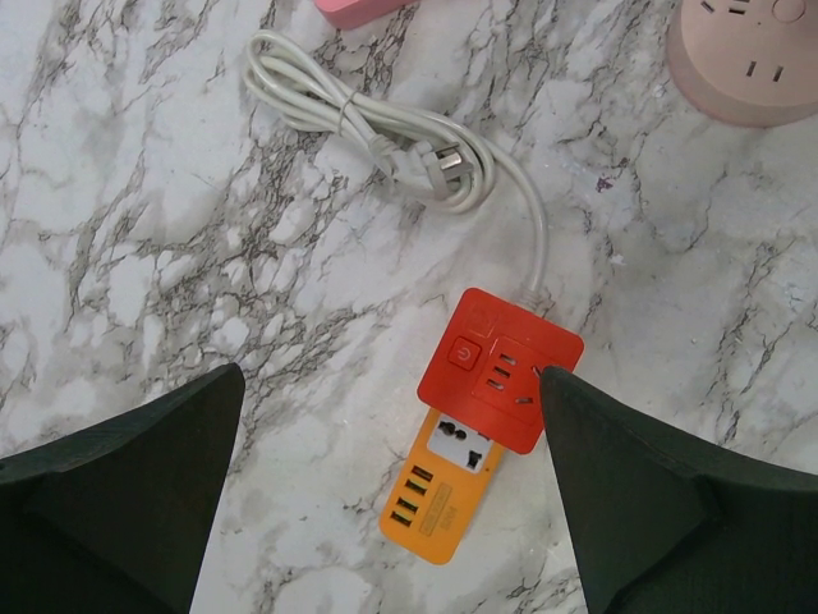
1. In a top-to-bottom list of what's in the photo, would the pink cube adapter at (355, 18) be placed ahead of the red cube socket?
yes
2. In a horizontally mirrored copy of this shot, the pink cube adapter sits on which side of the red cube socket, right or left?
right
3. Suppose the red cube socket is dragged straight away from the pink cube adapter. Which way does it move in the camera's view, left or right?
right
